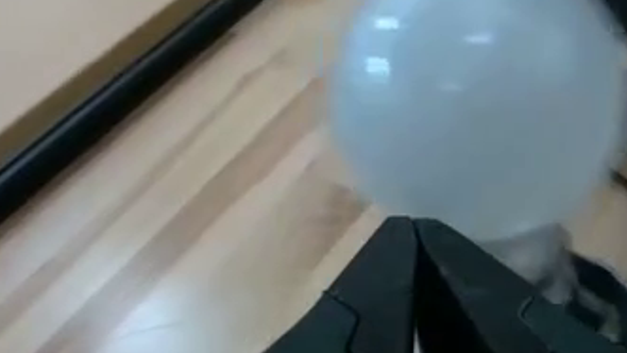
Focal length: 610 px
Along the gripper's forward direction, how far do the fingertips have left to the lightbulb at pixel (480,97) (millimeters)?

7 mm

Could you work out how far sideways the hand must move to line up with the lightbulb at pixel (480,97) (millimeters)?

Right: 11 mm

Measure how far the lightbulb at pixel (480,97) sits above or below the gripper's centerline in the wrist view. Measure in millimeters.

Up: 25 mm

